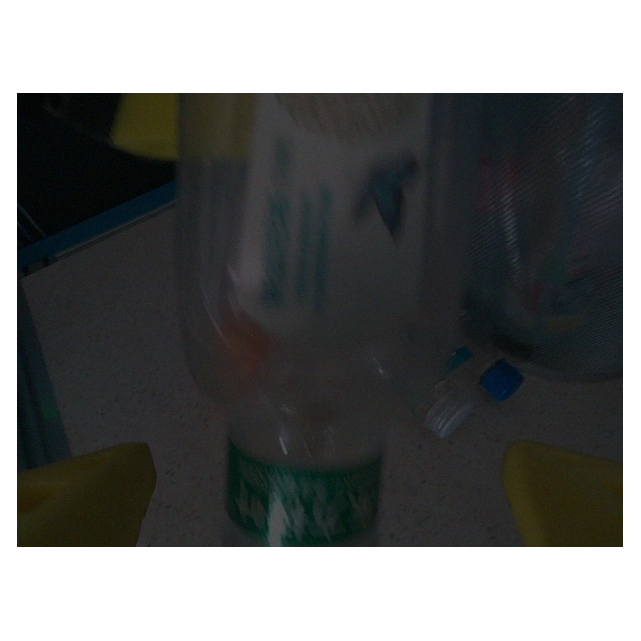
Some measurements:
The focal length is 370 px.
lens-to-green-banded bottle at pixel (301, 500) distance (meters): 0.08
